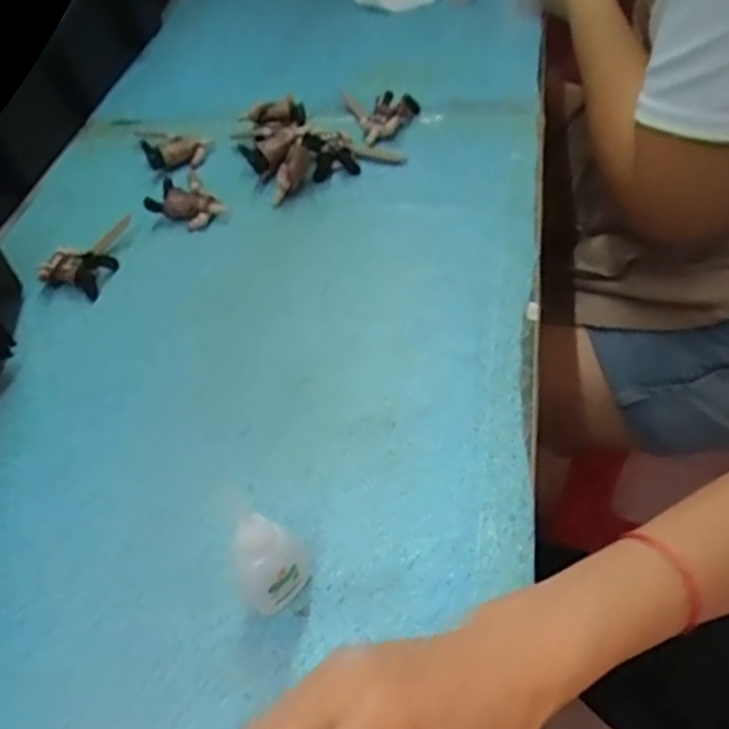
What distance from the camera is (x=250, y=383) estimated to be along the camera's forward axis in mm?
443

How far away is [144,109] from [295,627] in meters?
0.510

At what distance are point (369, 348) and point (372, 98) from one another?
0.267 m

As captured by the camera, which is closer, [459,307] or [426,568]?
[426,568]

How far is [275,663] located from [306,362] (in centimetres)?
18.4

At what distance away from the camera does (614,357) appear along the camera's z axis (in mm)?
688

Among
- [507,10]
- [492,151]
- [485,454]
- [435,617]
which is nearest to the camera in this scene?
[435,617]

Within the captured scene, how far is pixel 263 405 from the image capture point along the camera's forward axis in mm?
431

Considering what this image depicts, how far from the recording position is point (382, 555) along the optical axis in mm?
363

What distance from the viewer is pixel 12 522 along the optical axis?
39.3cm

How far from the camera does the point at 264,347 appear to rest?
46.4 cm

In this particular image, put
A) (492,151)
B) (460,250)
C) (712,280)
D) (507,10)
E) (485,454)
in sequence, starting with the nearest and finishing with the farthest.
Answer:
1. (485,454)
2. (460,250)
3. (492,151)
4. (712,280)
5. (507,10)

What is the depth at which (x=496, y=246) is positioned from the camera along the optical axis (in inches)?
19.71

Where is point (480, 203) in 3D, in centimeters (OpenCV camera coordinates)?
(8.8, -12.1, 53.3)

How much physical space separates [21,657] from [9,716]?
2.7cm

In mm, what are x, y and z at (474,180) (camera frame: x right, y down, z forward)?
(86, -144, 552)

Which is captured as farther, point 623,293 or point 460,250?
point 623,293

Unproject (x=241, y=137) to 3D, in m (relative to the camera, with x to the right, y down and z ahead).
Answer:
(-0.104, -0.192, 0.598)

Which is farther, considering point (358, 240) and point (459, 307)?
point (358, 240)

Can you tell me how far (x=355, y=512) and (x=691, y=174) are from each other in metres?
0.414

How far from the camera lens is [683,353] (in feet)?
2.187

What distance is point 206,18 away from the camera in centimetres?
74.7

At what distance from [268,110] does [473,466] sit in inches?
14.34
